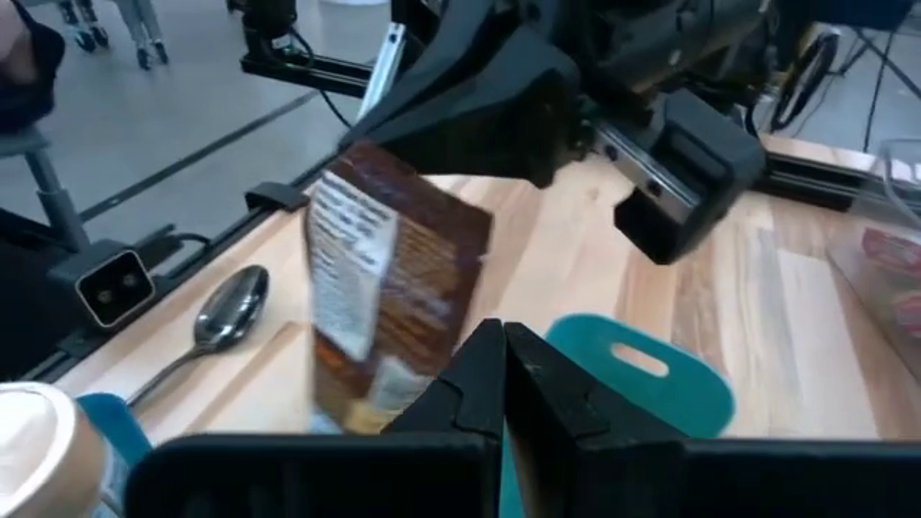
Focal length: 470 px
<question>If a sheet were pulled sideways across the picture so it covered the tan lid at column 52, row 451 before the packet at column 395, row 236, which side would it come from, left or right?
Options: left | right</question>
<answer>left</answer>
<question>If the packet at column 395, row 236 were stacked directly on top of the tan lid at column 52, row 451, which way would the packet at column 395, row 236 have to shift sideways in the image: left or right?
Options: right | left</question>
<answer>left</answer>
